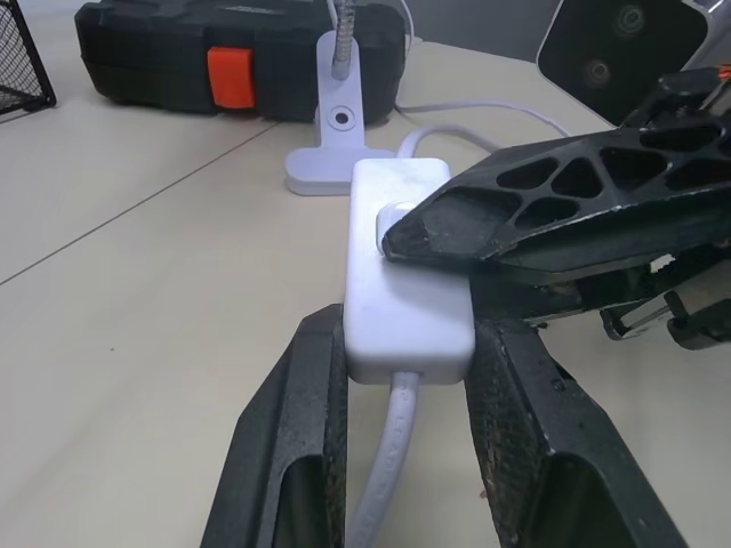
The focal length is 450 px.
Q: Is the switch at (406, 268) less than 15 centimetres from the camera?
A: yes
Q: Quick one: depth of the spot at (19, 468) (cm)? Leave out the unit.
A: 14.6
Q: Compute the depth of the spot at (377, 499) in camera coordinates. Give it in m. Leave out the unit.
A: 0.076
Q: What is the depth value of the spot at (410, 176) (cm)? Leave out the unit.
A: 9.6
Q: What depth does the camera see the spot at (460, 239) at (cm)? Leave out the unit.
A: 8.7
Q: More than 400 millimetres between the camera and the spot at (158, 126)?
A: no
